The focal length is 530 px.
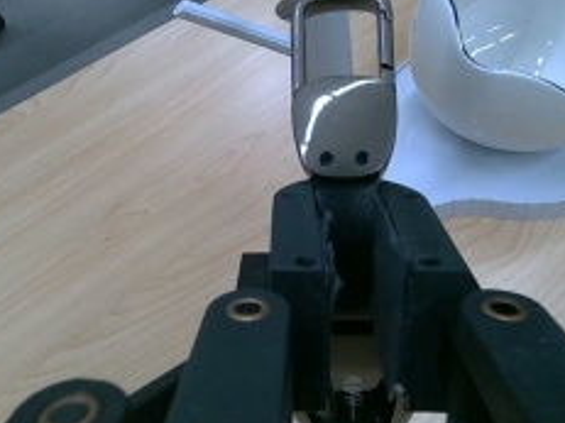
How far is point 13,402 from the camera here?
0.281m

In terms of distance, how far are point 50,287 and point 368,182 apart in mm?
271

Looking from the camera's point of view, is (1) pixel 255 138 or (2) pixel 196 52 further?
(2) pixel 196 52

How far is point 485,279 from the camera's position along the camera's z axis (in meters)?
0.288

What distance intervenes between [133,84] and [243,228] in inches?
7.50

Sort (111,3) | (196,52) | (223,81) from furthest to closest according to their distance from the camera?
1. (111,3)
2. (196,52)
3. (223,81)

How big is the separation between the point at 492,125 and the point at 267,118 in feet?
0.553

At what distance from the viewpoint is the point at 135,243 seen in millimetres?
336

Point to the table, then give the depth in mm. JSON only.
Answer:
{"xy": [15, 221], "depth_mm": 362}

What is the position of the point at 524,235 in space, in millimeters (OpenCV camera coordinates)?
(139, 14, 302)

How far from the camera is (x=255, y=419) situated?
0.054m

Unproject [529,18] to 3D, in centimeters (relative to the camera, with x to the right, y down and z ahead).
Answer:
(16.2, -12.7, 34.1)

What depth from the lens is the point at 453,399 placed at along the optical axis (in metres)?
0.078

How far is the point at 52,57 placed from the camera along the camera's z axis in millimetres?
1572

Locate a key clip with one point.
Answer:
(341, 86)

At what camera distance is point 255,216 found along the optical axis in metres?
0.338

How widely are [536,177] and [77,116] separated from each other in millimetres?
341

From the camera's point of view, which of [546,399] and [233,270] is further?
[233,270]

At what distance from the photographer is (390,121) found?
10.5 cm
